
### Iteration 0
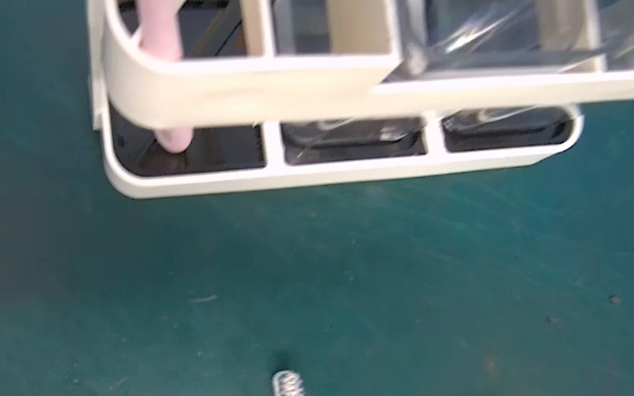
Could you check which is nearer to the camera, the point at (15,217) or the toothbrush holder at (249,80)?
toothbrush holder at (249,80)
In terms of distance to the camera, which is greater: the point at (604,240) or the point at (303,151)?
point at (604,240)
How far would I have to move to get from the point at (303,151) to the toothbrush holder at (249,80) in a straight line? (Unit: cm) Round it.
10
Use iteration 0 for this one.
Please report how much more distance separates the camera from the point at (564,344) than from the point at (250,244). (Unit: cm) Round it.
5

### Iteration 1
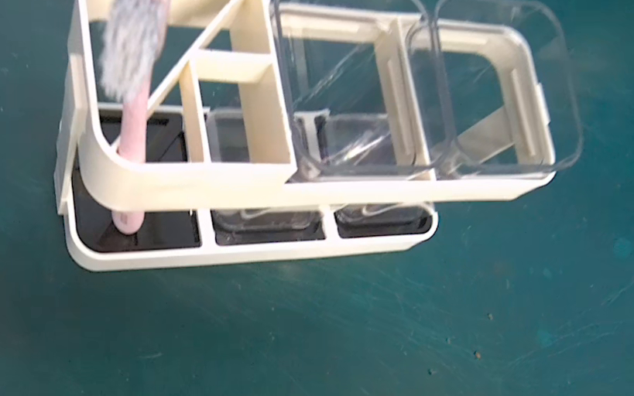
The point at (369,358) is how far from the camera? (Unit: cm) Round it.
32
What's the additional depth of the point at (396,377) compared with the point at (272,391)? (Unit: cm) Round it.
4
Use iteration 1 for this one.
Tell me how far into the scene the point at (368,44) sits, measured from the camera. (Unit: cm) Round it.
27

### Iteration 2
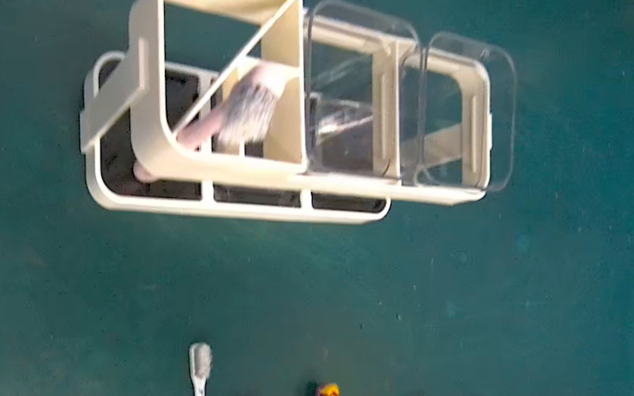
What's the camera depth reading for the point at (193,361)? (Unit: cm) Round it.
31
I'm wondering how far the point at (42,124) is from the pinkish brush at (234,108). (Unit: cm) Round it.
13
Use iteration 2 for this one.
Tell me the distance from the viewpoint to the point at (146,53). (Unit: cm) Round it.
22
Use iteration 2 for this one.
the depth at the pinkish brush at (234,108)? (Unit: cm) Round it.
23
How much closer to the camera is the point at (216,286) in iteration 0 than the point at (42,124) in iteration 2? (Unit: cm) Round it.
5
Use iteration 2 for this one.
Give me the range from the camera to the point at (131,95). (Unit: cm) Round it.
22
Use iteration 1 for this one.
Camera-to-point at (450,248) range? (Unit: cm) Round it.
37
